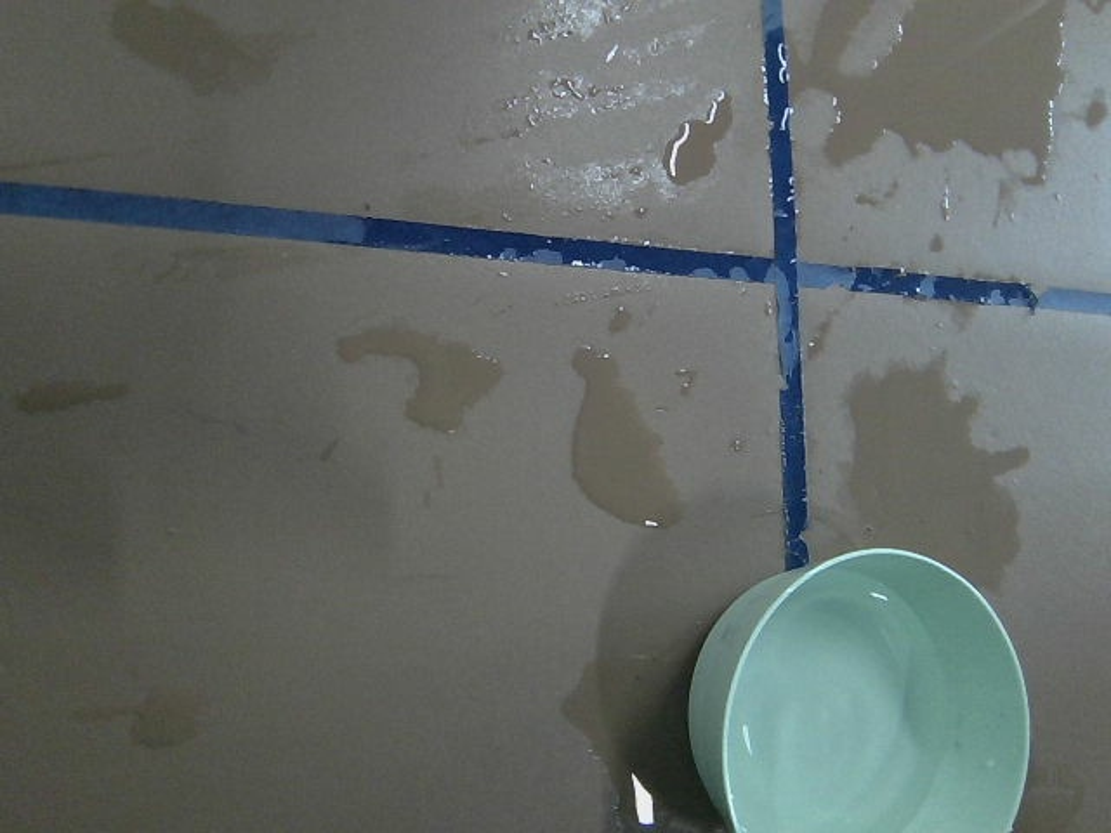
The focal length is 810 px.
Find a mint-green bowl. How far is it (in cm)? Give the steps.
Pixel: (858, 693)
Endpoints: (691, 691), (1025, 691)
Apparent size = 1025 − 691 = 334 px
Physical size ≈ 11.6 cm
Depth = focal length × physical size ÷ apparent size = 810 × 11.6 ÷ 334 = 28.1 cm
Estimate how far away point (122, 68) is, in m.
0.243
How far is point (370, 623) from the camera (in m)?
0.252
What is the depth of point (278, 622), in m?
0.243
